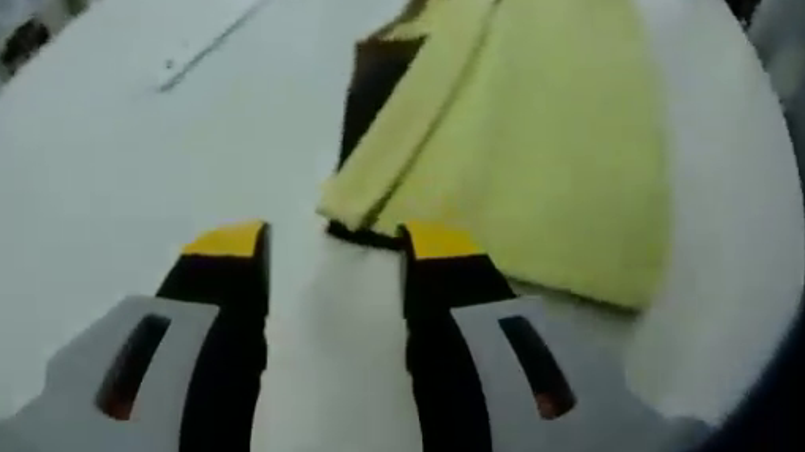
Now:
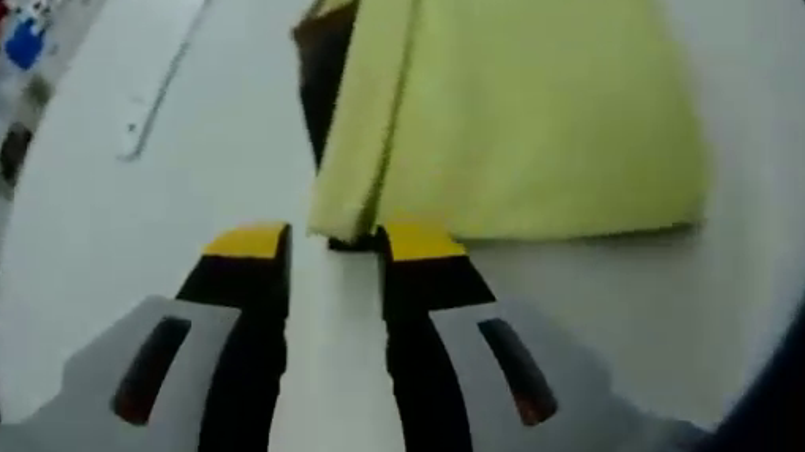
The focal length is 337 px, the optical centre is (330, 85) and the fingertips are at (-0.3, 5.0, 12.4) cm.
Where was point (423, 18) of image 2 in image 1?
[473, 73]
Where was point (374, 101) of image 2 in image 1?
[412, 127]
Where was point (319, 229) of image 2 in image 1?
[329, 211]
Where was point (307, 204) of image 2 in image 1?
[320, 191]
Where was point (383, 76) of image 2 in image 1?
[424, 107]
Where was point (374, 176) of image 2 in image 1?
[393, 187]
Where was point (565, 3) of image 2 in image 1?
[595, 106]
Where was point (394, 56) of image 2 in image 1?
[439, 94]
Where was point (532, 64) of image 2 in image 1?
[552, 142]
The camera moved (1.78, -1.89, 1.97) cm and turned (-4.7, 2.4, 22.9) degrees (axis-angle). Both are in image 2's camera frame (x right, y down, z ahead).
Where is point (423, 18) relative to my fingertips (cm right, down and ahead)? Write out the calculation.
Match in image 1: (473, 73)
Lens distortion: small
With the camera's turn undone = (473, 73) rotated by (4.7, -2.4, -22.9) degrees = (437, -6)
Parallax in y = -6 - 18 = -24 px
Pixels from centre = -6 - 85 = -91 px
Depth = (focal length * move down - pixels from centre * move ahead) / parallax = (337 * (-1.89) - (-91) * 1.97) / (-24) = (-636.93 - (-179.27)) / (-24) = -457.66 / (-24) = 19.1 cm
Right of the camera: about 5.4 cm
Down from the camera: about -4.0 cm
From the fingertips = (right, down, depth) - fingertips = (5.4, -4.0, 19.1) - (-0.3, 5.0, 12.4) = (5.7, -9.0, 6.7) cm
Between the fingers? no
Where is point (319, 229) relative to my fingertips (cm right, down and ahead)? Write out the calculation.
Match in image 1: (329, 211)
Lens distortion: small
With the camera's turn undone = (329, 211) rotated by (4.7, -2.4, -22.9) degrees = (358, 174)
Parallax in y = 174 - 229 = -55 px
Pixels from centre = 174 - 85 = 89 px
Depth = (focal length * move down - pixels from centre * move ahead) / parallax = (337 * (-1.89) - 89 * 1.97) / (-55) = (-636.93 - 175.33) / (-55) = -812.26 / (-55) = 14.8 cm
Right of the camera: about -0.6 cm
Down from the camera: about 6.8 cm
From the fingertips = (right, down, depth) - fingertips = (-0.6, 6.8, 14.8) - (-0.3, 5.0, 12.4) = (-0.3, 1.8, 2.4) cm
Between the fingers? no
